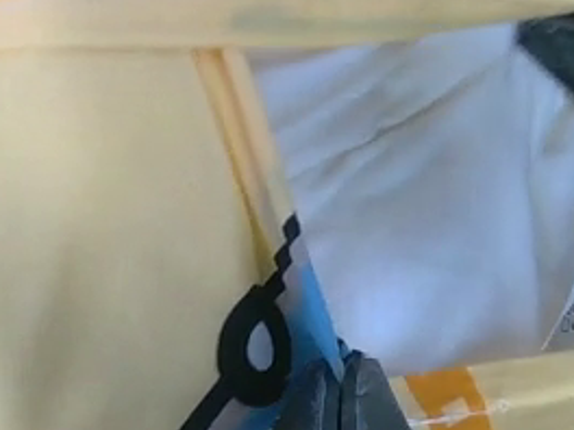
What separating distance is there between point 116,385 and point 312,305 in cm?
3.3

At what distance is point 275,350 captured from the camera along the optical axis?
0.455ft

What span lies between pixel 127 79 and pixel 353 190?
47 mm

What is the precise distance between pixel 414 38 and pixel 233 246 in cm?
5.3

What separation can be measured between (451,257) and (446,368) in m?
0.022

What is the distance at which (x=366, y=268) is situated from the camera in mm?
163

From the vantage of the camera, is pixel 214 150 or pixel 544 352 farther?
pixel 544 352

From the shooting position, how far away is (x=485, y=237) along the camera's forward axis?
0.554ft

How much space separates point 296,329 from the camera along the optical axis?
0.456ft

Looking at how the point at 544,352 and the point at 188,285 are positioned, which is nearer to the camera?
the point at 188,285

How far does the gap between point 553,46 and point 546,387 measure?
6.8 cm

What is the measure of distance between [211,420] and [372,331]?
0.126 feet

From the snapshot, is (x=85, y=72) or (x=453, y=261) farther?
(x=453, y=261)

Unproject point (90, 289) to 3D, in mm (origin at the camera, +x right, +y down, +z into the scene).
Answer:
(-31, 12, 135)

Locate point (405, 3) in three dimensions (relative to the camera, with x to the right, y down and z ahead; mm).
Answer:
(21, -37, 150)

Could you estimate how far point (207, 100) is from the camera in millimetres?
143

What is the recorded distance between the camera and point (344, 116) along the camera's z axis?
0.533 feet

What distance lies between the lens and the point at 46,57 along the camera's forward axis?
145 millimetres

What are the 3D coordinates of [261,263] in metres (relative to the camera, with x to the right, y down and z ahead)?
(-0.004, 0.008, 0.138)

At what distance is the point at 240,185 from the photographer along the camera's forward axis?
0.139 meters

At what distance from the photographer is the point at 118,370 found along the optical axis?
133mm
